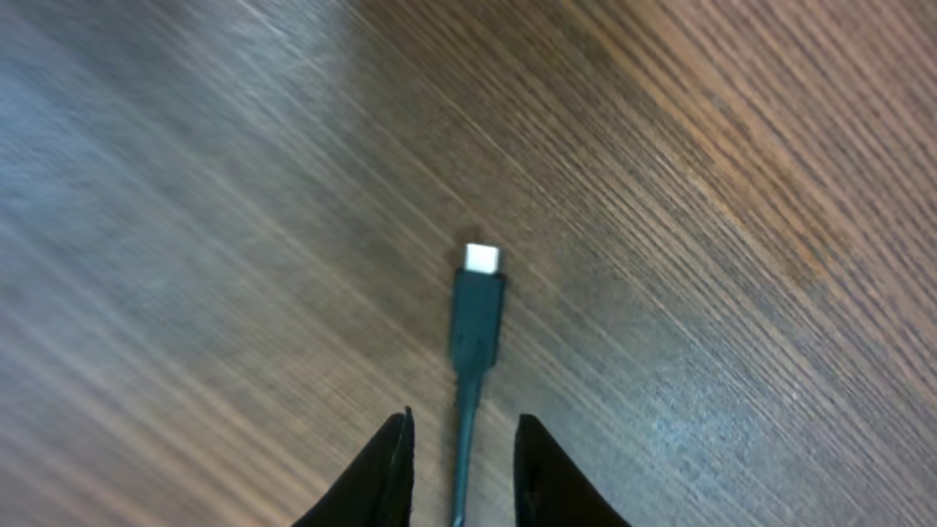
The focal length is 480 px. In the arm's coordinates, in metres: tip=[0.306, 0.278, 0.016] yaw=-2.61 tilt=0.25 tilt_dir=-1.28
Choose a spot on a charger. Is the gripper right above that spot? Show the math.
Charger: at (476, 315)
Going straight down, the gripper lands at: (457, 380)
Error right in the picture: about 0.005 m
Error up in the picture: about 0.018 m
Picture right, in the arm's axes = (cos(yaw), sin(yaw)) = (cos(-2.61), sin(-2.61)) = (-0.862, -0.507)
Picture up, in the arm's axes = (-sin(yaw), cos(yaw)) = (0.507, -0.862)
Move = error right * picture right + error up * picture up = 0.005 * (-0.862, -0.507) + 0.018 * (0.507, -0.862) = (0.005, -0.018) m
New position = tip + move = (0.306, 0.278) + (0.005, -0.018) = (0.311, 0.260) m
Length of the move = sqrt(0.005^2 + (-0.018)^2) = 0.019 m
Lined up (within 0.02 m)? 0.019 < 0.02, so yes
